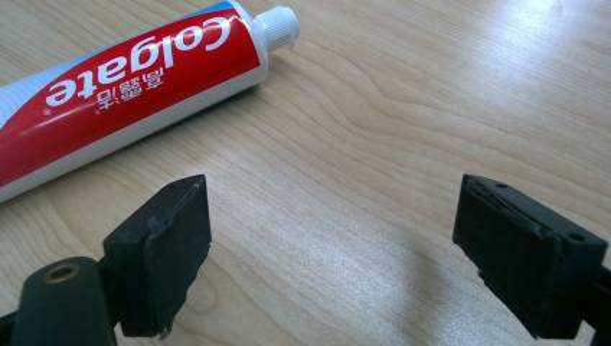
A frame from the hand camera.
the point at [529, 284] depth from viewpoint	66 mm
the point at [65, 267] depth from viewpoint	59 mm
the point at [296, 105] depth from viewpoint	152 mm
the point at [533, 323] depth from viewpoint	65 mm
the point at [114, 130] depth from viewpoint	120 mm
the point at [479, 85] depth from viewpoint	161 mm
